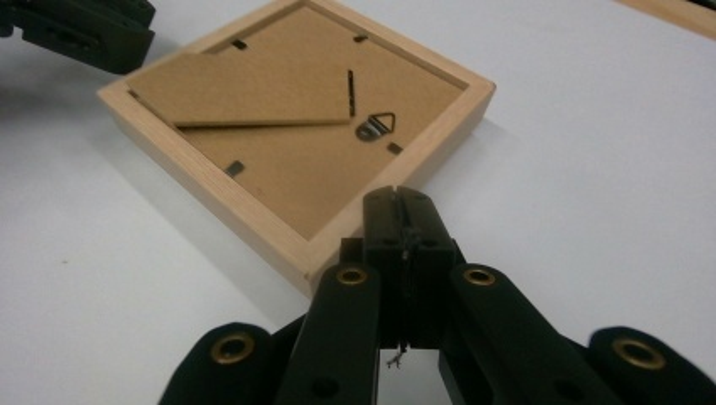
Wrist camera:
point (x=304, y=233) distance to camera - 0.12m
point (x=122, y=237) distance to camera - 0.15m
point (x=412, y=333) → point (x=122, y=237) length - 0.13m
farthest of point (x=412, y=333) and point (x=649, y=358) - point (x=412, y=333)
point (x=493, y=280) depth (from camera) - 0.07m
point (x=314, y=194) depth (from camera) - 0.13m
